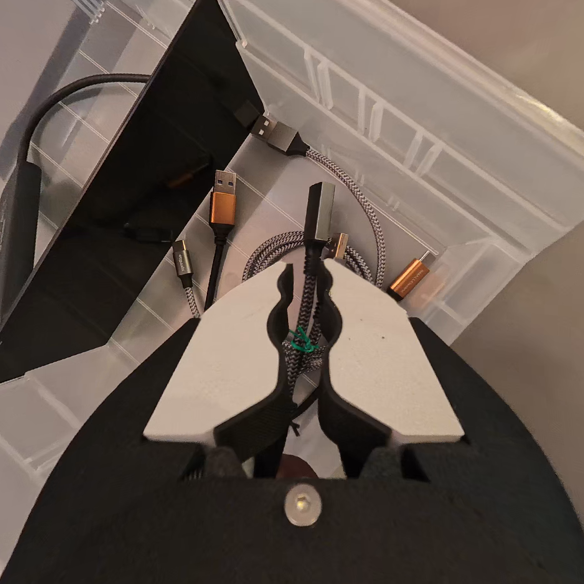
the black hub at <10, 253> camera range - 0.16 meters.
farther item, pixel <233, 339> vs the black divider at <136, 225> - The black divider at <136, 225>.
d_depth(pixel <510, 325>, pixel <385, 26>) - 0.09 meters.
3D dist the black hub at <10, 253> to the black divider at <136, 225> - 0.07 meters.
